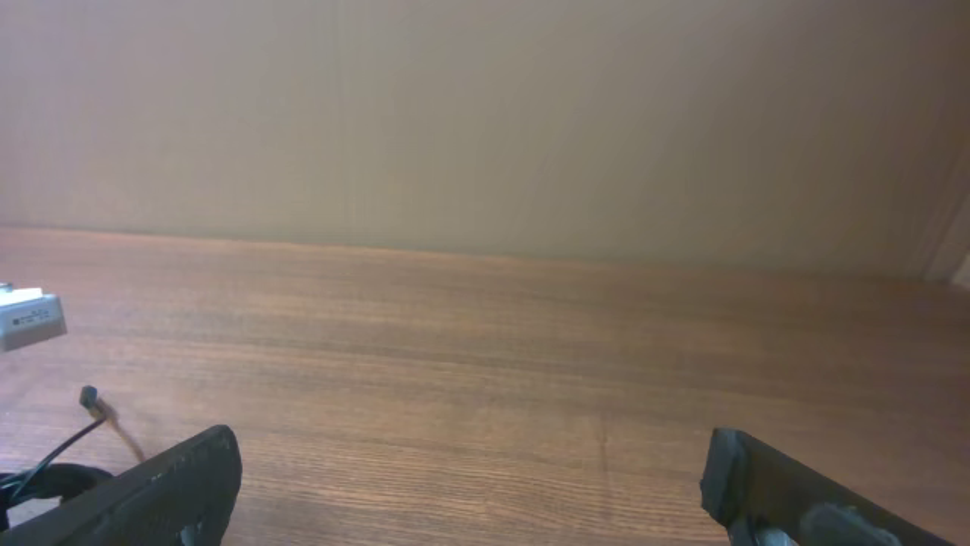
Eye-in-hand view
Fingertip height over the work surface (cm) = 18.5
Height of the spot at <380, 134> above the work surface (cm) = 14.3
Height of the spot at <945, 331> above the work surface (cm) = 0.0
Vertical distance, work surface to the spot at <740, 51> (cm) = 24.8
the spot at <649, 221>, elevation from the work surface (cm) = 5.1
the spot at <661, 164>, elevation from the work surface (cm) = 12.3
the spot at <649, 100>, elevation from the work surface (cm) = 19.4
